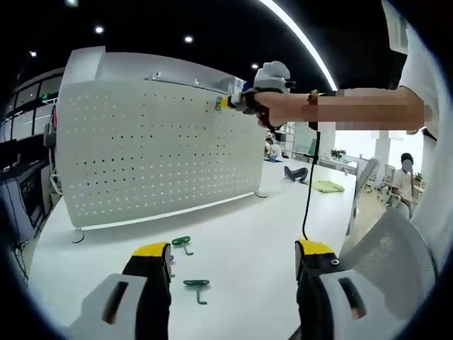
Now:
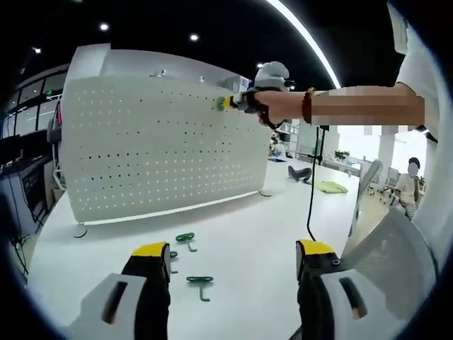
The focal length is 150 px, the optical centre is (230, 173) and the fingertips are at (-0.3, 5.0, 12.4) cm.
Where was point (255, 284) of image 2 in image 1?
[252, 286]
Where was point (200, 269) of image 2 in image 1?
[197, 272]
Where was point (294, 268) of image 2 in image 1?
[293, 268]
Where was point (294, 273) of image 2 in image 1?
[293, 274]
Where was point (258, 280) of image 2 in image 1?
[255, 283]
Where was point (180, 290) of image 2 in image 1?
[178, 292]
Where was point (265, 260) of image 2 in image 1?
[262, 262]
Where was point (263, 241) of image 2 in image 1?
[259, 243]
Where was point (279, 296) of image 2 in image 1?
[277, 298]
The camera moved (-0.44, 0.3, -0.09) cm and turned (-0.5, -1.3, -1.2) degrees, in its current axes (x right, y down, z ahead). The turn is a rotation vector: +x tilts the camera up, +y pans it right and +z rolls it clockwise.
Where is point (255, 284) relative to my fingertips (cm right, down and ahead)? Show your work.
In image 1: (252, 286)
Lens distortion: too large to triangulate
Estimated depth ≈ 20.9 cm
Right of the camera ≈ 4.4 cm
Down from the camera ≈ 19.5 cm
Offset = (right, down, depth) - fingertips = (4.4, 19.5, 20.9) - (-0.3, 5.0, 12.4) = (4.7, 14.5, 8.5) cm
Is that point where the fingertips would close? no
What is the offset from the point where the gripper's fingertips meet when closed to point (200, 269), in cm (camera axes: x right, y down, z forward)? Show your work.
In image 1: (197, 272)
Lens distortion: too large to triangulate
Estimated depth ≈ 23.4 cm
Right of the camera ≈ -5.6 cm
Down from the camera ≈ 17.8 cm
Offset = (right, down, depth) - fingertips = (-5.6, 17.8, 23.4) - (-0.3, 5.0, 12.4) = (-5.3, 12.8, 11.0) cm
Is that point where the fingertips would close? no
